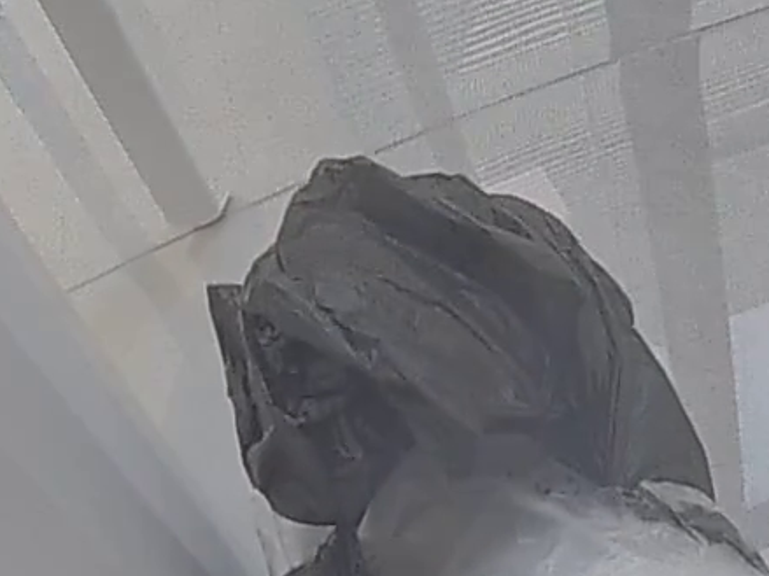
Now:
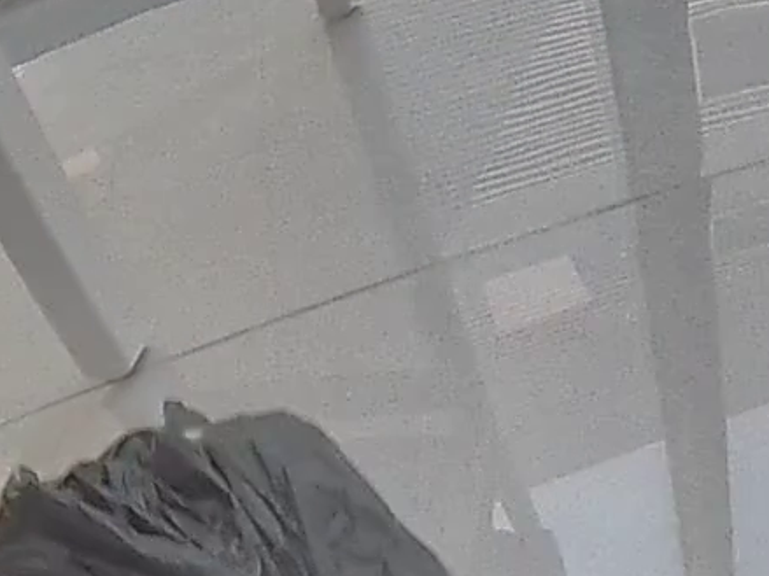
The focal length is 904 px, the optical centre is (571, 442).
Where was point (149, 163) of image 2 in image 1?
[186, 45]
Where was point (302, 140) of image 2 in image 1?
[344, 9]
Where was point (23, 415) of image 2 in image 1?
[108, 272]
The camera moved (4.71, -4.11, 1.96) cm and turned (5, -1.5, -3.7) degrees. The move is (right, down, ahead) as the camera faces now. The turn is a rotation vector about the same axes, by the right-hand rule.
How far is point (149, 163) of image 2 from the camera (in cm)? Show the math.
Match in image 1: (186, 45)
Lens distortion: too large to triangulate
Estimated depth ≈ 48.4 cm
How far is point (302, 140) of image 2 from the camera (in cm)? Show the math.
Match in image 1: (344, 9)
Lens distortion: too large to triangulate
Estimated depth ≈ 46.2 cm
